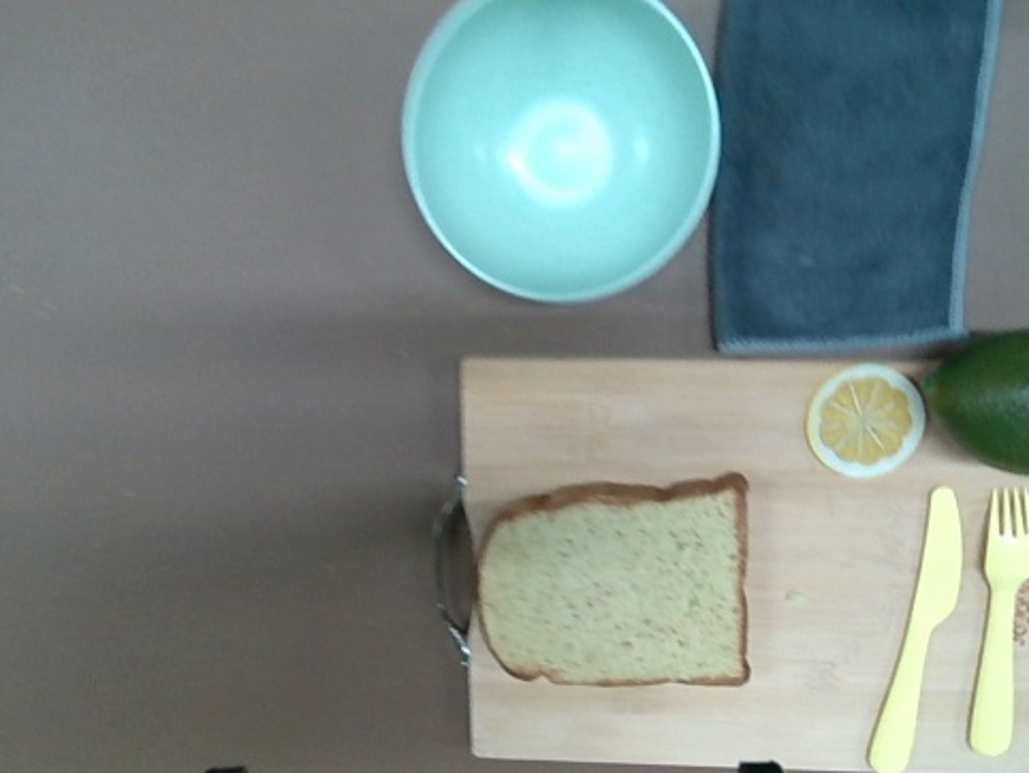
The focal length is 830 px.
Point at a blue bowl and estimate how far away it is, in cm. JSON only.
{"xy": [562, 142], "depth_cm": 39.1}
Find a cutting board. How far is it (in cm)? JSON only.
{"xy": [549, 423], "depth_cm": 43.1}
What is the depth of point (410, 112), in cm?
35.1
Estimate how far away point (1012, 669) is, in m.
0.450
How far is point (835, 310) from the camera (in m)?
0.412
